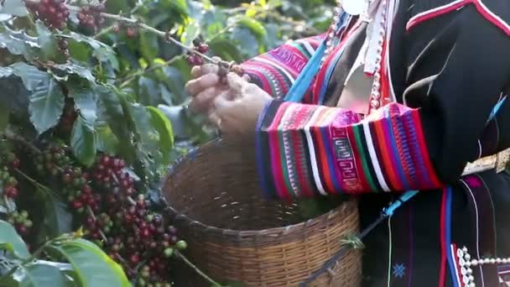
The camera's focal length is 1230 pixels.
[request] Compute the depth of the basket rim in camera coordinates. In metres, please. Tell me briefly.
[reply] The basket rim sits about 1.80 meters away.
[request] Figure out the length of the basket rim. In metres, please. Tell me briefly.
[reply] Roughly 0.27 meters.
